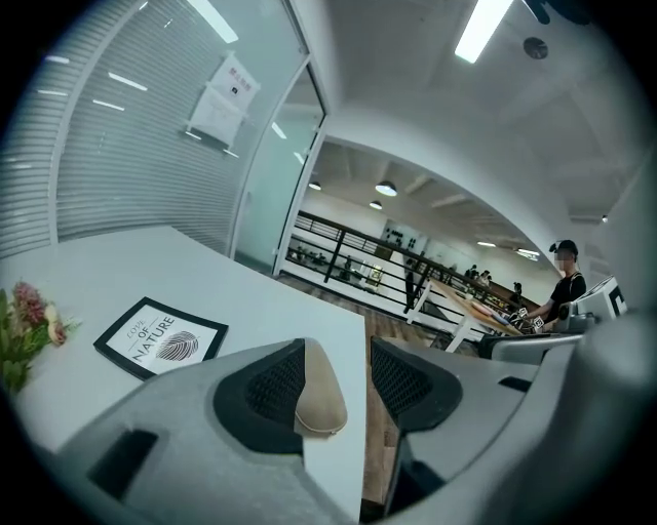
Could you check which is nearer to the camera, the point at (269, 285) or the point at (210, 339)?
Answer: the point at (210, 339)
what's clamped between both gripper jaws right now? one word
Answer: Nothing
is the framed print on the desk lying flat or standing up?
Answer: lying flat
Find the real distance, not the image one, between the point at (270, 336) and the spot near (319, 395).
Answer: 0.161 metres
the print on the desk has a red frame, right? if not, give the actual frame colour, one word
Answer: Black
